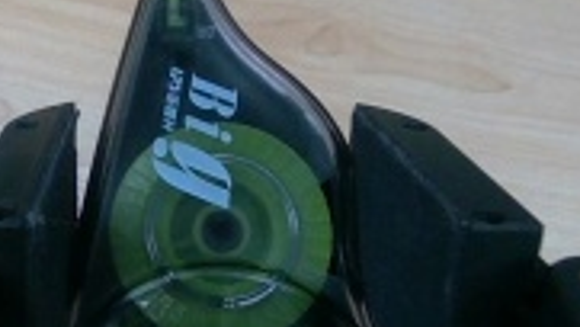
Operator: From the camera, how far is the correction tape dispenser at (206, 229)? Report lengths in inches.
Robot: around 3.2 in
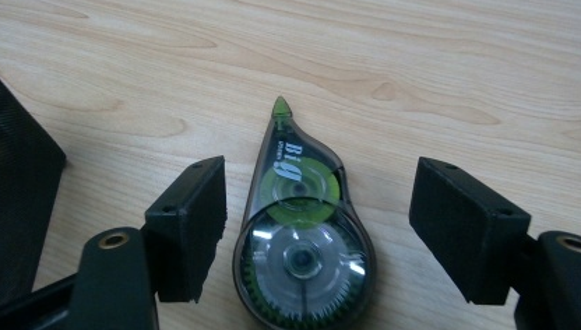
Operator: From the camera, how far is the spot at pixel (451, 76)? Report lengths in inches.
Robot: around 6.7 in
